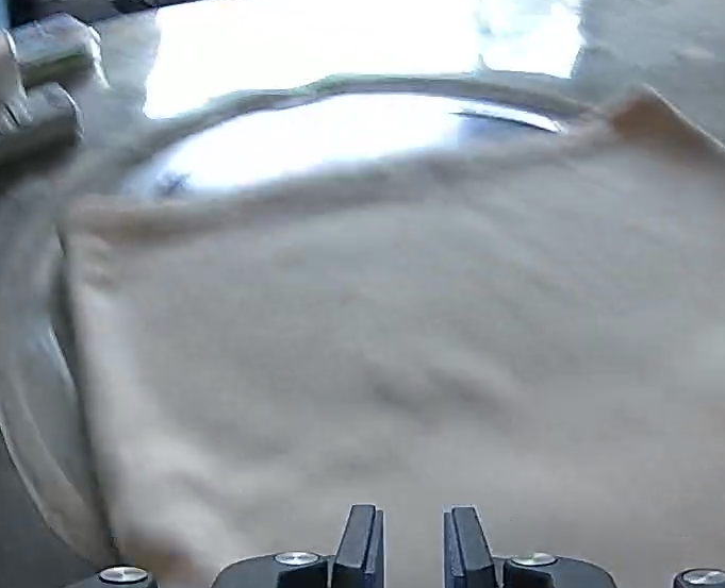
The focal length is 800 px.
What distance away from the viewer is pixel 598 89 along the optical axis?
414mm

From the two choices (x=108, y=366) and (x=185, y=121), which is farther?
(x=185, y=121)

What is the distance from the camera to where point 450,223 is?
12.09 inches

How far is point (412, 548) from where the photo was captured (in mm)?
187

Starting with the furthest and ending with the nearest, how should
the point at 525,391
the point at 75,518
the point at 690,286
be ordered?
the point at 690,286
the point at 525,391
the point at 75,518

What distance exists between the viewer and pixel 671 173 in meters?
0.335

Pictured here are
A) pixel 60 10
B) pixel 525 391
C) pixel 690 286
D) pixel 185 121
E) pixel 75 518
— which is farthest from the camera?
pixel 60 10

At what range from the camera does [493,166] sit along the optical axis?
34.4 centimetres

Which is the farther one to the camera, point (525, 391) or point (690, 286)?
point (690, 286)

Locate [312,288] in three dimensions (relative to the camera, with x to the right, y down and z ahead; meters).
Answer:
(-0.018, -0.002, 0.278)

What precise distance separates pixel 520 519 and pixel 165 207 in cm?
19.5

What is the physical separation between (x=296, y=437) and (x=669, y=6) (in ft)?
1.605

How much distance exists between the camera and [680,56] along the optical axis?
0.459m

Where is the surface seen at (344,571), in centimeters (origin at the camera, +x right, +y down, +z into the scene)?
(-0.3, 4.0, 10.9)

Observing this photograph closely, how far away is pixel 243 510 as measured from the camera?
19.8 cm

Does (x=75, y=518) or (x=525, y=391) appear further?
(x=525, y=391)

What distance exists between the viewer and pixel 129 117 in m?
0.401

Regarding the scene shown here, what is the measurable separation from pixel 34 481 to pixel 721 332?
225 mm

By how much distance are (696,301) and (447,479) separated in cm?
12.1

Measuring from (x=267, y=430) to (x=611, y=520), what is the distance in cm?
9.9

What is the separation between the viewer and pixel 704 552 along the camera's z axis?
17.8cm

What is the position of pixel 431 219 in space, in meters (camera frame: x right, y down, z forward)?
(0.027, -0.029, 0.309)

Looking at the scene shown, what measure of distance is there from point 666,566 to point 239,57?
15.13 inches
